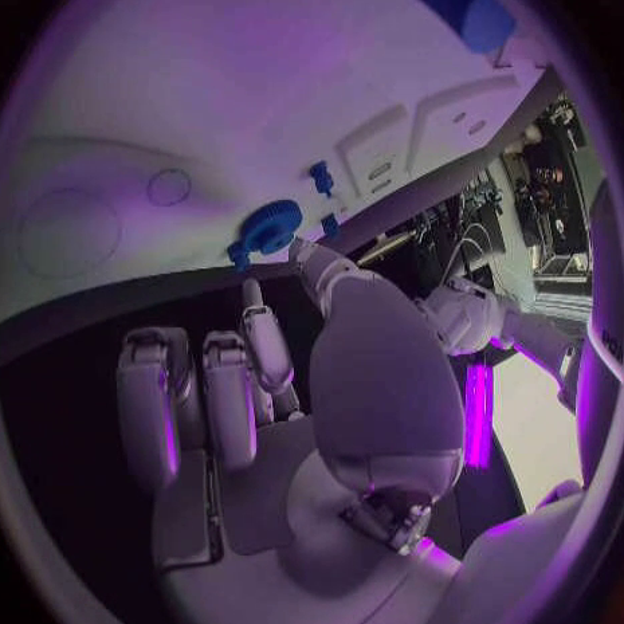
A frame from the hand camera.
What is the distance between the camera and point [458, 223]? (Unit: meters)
0.606 meters.
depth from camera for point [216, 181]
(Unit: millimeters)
85 millimeters.
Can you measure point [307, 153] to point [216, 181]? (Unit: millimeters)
60 millimeters.
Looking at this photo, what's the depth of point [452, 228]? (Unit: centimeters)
64.9 centimeters.
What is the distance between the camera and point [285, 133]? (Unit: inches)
3.0 inches.
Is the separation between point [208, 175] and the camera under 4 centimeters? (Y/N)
N.
